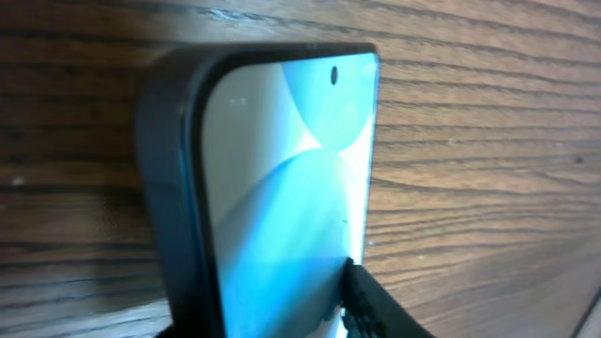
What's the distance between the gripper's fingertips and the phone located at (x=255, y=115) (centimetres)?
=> Around 5.7 centimetres to the phone located at (x=255, y=115).
